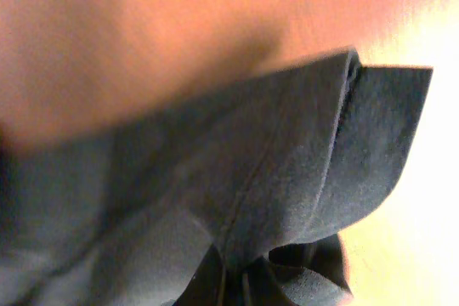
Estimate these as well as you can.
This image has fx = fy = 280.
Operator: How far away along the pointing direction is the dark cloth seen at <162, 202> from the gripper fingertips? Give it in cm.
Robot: 11cm
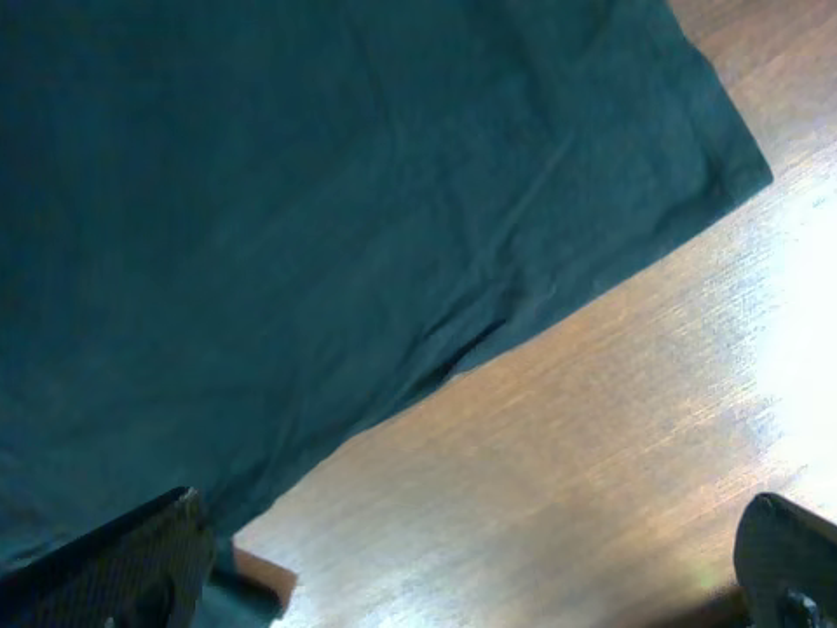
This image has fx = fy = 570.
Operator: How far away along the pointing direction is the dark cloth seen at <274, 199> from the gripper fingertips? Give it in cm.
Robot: 29cm
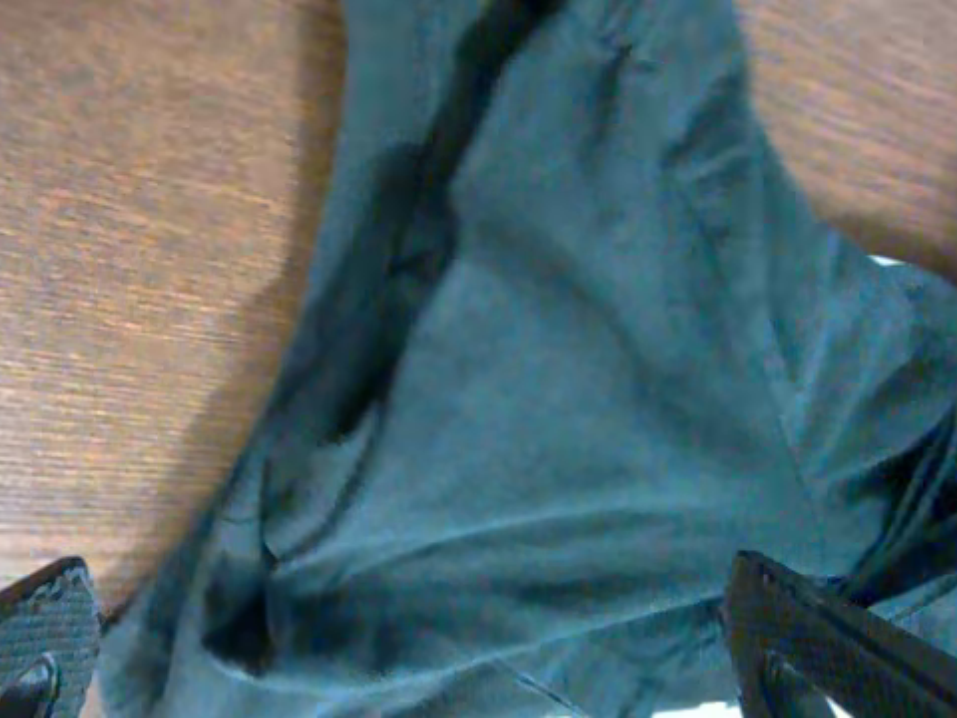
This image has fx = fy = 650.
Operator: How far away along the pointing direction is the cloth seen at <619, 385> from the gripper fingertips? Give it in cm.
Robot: 10cm
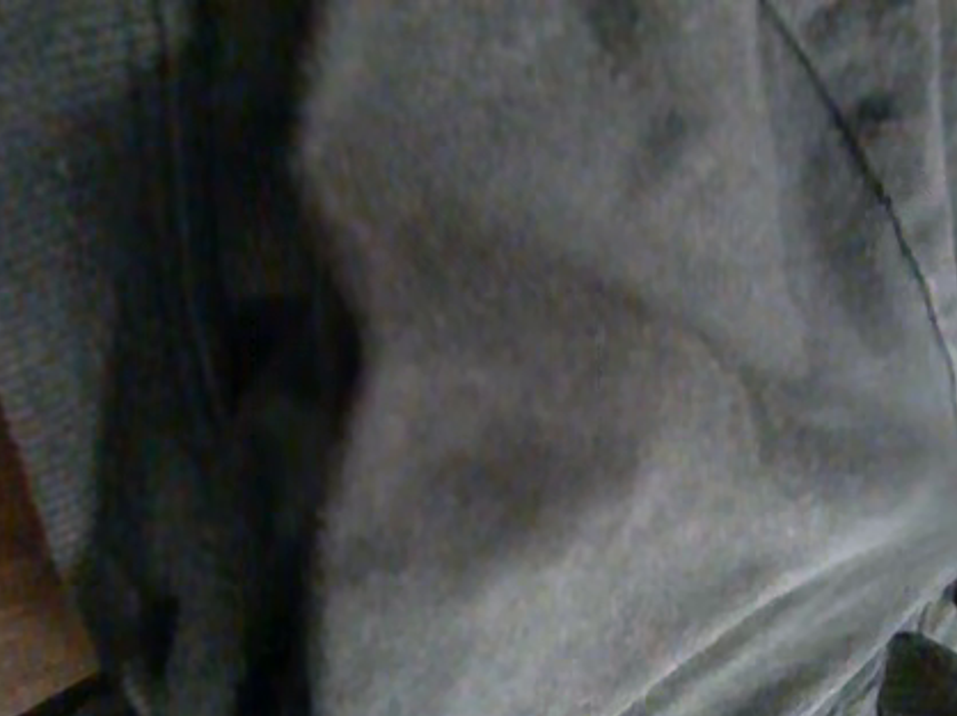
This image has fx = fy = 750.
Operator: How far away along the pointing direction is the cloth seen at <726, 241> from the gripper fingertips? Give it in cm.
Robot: 3cm
